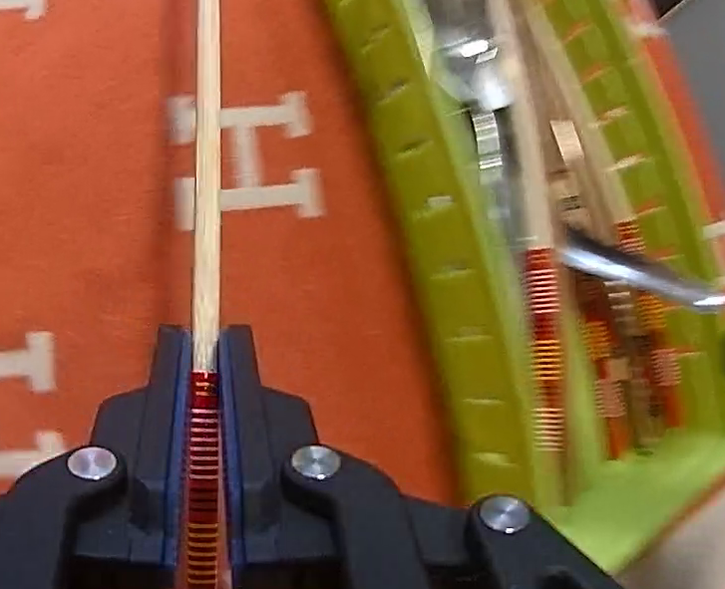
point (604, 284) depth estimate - 23.8 cm
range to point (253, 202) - 18.8 cm
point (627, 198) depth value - 24.4 cm
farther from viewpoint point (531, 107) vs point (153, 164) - point (531, 107)
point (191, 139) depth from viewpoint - 18.3 cm
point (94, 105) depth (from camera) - 17.0 cm
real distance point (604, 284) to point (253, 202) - 14.6 cm
